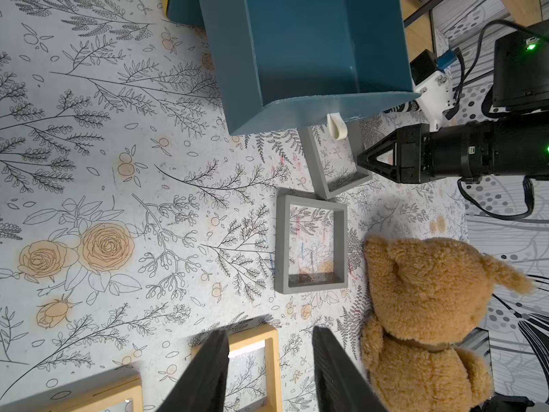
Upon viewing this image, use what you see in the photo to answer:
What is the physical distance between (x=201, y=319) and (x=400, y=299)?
0.269m

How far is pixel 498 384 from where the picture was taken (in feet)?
2.075

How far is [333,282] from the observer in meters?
0.317

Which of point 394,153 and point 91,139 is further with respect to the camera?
point 394,153

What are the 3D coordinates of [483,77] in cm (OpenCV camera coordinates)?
(57.6, -33.4, 65.4)

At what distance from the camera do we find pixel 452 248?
12.24 inches

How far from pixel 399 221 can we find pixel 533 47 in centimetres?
28.3

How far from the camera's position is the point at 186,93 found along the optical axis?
24.5cm

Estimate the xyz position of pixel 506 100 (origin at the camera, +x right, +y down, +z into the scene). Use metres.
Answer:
(0.229, -0.098, 0.235)

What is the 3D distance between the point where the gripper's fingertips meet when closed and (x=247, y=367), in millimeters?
201

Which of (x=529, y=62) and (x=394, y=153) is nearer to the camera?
(x=529, y=62)

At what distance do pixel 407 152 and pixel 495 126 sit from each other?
84mm

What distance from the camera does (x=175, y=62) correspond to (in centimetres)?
24.1

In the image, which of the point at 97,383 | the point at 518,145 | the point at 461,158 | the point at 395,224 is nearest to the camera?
the point at 97,383

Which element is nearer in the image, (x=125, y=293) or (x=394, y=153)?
(x=125, y=293)

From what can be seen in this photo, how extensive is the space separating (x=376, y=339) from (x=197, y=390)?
0.358m

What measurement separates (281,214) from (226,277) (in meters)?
0.096

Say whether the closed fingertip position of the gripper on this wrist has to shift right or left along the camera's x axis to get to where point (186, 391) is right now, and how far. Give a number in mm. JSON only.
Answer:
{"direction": "left", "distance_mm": 21}

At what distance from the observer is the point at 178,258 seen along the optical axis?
0.226 meters

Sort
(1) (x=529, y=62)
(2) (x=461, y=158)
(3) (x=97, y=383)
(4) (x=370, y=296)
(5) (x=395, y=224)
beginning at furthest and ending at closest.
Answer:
(5) (x=395, y=224) > (4) (x=370, y=296) > (2) (x=461, y=158) > (1) (x=529, y=62) > (3) (x=97, y=383)

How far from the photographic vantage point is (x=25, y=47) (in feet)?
0.581

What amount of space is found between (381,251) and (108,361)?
35.2cm

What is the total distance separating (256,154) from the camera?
28.6cm

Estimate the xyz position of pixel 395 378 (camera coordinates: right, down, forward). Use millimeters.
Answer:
(166, 222, 319)

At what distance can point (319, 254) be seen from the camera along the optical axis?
329 mm

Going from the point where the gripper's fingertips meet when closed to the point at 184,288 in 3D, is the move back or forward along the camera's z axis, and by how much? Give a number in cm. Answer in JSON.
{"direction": "forward", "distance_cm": 13.1}

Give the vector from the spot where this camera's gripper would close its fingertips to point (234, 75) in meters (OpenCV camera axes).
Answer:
(-0.025, -0.135, 0.062)
